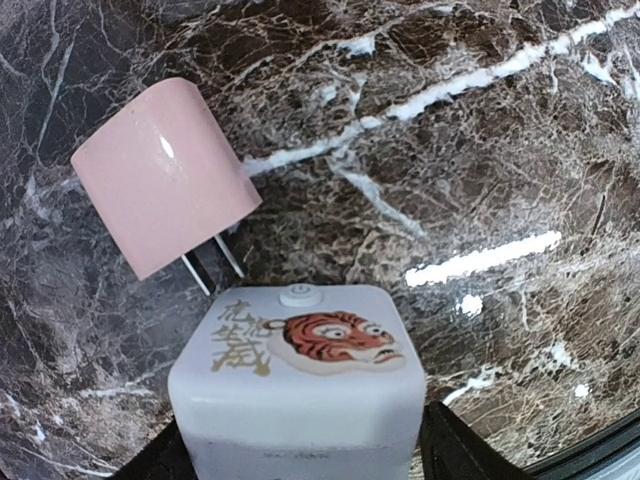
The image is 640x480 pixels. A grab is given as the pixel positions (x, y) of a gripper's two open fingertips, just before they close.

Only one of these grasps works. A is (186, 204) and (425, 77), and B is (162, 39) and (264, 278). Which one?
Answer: B

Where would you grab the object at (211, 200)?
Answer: [[121, 283], [264, 61]]

